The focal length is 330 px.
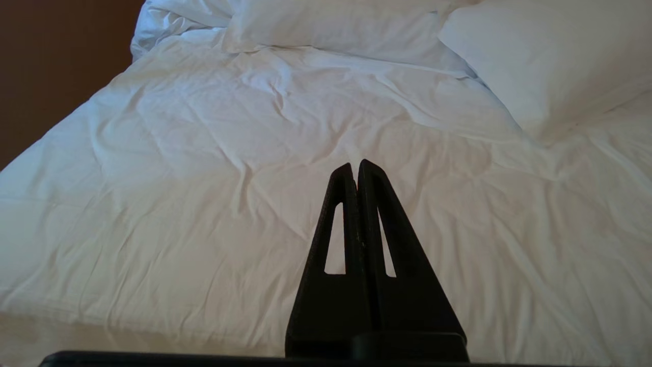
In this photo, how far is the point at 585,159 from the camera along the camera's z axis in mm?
598

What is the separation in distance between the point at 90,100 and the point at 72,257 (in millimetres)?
497

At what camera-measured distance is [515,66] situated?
69.1 cm

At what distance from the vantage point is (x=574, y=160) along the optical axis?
0.599m

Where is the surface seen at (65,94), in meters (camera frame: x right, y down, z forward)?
(-1.282, -0.474, 1.639)

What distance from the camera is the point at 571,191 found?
54.6 cm

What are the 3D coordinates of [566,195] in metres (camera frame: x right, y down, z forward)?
(0.401, 0.010, 0.541)

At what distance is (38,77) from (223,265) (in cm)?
166.6

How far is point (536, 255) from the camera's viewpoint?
1.524 feet

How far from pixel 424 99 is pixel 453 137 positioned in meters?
0.158

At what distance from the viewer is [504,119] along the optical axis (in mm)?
703

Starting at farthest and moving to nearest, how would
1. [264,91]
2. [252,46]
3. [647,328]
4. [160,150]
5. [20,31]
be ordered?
[20,31], [252,46], [264,91], [160,150], [647,328]

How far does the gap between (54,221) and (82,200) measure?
0.168ft

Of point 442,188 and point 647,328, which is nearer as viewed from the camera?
point 647,328

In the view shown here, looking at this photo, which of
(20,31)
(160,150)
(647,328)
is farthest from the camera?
(20,31)

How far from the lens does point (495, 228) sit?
1.636ft

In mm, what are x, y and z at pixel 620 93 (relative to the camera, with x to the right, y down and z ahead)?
(634, -204, 695)

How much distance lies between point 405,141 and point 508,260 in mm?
300

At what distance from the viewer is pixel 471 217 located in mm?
517

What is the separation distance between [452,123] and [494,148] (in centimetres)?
10.8

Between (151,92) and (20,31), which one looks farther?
(20,31)

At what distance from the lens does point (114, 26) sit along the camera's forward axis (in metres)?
1.911

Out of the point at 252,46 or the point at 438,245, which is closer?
the point at 438,245
